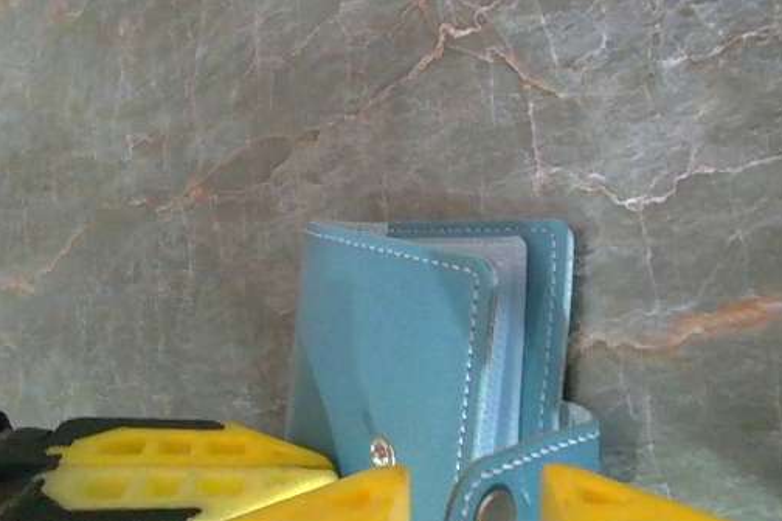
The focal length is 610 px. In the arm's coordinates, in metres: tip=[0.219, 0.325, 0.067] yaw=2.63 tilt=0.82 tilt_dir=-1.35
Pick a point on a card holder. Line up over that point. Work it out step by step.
Card holder: pixel (432, 324)
Where the gripper would land: (591, 453)
Offset right in the image: about -0.031 m
Offset up in the image: about 0.027 m
Image right, in the arm's axes = (cos(yaw), sin(yaw)) = (cos(2.63), sin(2.63)) = (-0.872, 0.490)
Image up, in the arm's axes = (-sin(yaw), cos(yaw)) = (-0.490, -0.872)
Move = offset right * image right + offset up * image up = -0.031 * (-0.872, 0.490) + 0.027 * (-0.490, -0.872) = (0.014, -0.039) m
Goal = tip + move = (0.219, 0.325) + (0.014, -0.039) = (0.233, 0.286) m
Distance to move = sqrt(0.014^2 + (-0.039)^2) = 0.041 m
Lined up to begin with (within 0.02 m)? 0.041 >= 0.02, so no
